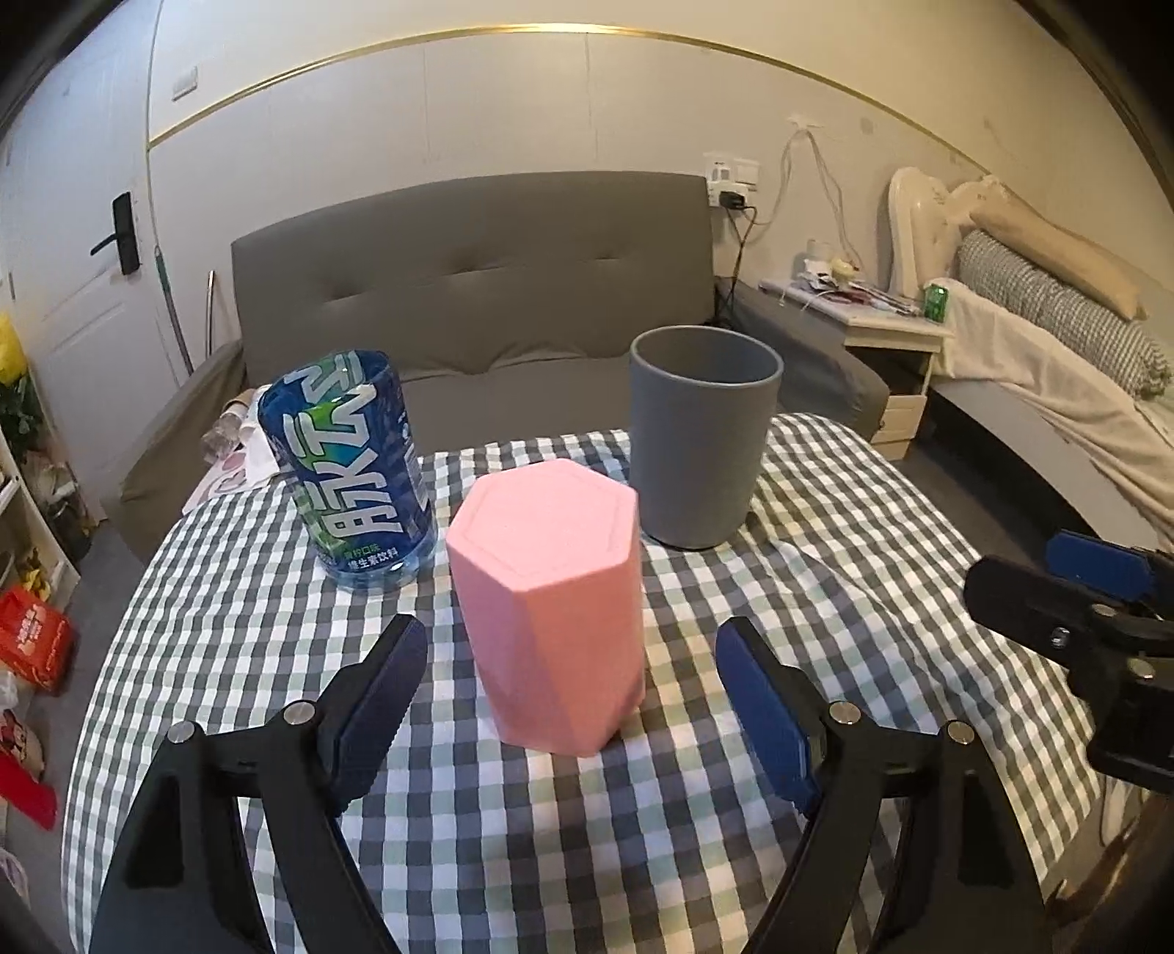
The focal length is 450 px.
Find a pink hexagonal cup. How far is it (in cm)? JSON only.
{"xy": [544, 541], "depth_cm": 11.0}
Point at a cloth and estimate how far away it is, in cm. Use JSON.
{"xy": [658, 842], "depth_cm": 12.1}
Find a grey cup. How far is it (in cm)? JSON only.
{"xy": [703, 385], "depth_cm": 16.8}
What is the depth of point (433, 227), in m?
0.806
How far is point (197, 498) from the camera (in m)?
0.640
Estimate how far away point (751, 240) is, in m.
1.028
